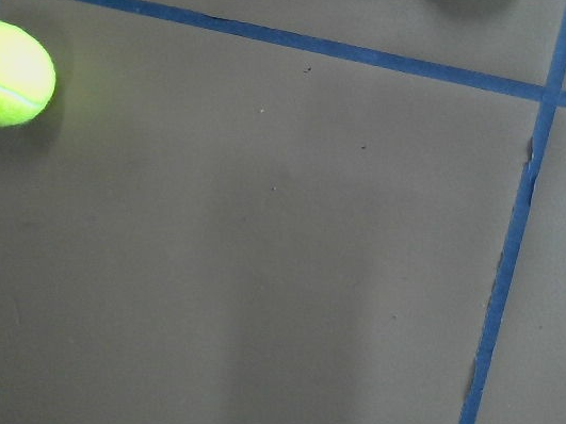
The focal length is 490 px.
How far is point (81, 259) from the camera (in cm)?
35.4
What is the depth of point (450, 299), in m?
0.326
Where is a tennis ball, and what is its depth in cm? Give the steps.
Position in the image: (26, 75)
Endpoints: (26, 33), (26, 120)
Span in the image = 120 - 33 = 87 px
Physical span ≈ 5.6 cm
Distance = focal length · physical span / span in the image = 490 · 5.6 / 87 = 31.5 cm
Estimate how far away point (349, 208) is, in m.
0.333
